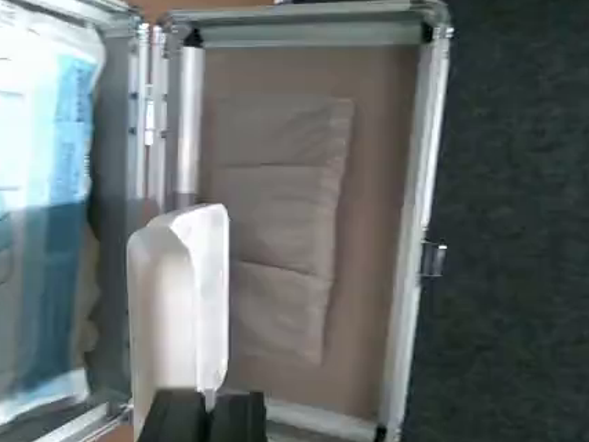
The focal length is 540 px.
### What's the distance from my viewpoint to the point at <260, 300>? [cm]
The depth is 33.4 cm.

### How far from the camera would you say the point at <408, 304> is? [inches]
11.3 in from the camera.

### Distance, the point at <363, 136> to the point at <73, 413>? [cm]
Around 23.5 cm.

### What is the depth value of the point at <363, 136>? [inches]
Around 12.0 in.

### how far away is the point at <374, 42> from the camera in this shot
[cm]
I'd estimate 30.2 cm.

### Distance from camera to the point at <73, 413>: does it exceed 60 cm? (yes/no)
No

